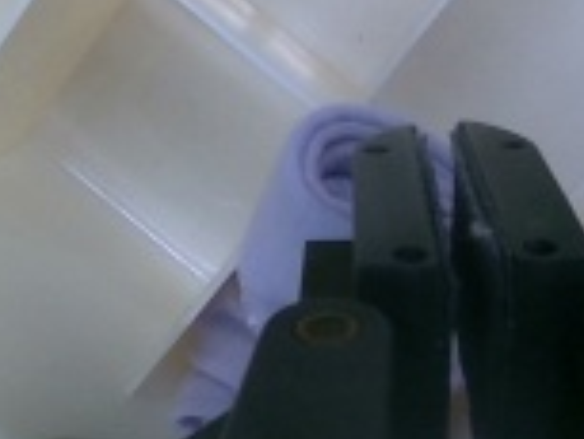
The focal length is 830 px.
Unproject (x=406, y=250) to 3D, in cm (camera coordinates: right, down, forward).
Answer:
(1.1, 0.3, 8.0)

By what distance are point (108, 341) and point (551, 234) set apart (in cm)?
10.9

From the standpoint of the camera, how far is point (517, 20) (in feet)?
0.579

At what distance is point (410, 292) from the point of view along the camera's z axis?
77 millimetres

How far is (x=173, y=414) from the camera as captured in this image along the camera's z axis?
161 mm

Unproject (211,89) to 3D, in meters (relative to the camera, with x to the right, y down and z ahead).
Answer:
(-0.018, -0.030, 0.192)

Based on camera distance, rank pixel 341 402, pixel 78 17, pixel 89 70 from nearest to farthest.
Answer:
pixel 341 402
pixel 78 17
pixel 89 70

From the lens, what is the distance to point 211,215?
19.9 cm

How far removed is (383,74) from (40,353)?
0.290 ft

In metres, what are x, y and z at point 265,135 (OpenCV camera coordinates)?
(-0.006, -0.020, 0.192)

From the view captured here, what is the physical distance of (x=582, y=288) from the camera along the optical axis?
73 mm

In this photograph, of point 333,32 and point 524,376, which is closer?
point 524,376

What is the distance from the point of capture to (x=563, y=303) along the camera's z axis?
0.243 feet

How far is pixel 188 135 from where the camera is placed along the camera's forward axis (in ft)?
0.640

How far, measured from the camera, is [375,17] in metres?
0.181

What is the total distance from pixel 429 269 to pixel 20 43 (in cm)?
10.6

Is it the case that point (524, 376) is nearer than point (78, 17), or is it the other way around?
point (524, 376)

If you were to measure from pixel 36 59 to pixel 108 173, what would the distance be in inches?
1.59

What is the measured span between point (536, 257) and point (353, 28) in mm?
118

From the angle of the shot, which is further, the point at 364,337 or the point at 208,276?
the point at 208,276

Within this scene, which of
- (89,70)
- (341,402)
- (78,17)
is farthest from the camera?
(89,70)

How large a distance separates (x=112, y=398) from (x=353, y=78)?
0.275 feet

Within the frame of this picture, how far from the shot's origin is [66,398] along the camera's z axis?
14.6 centimetres
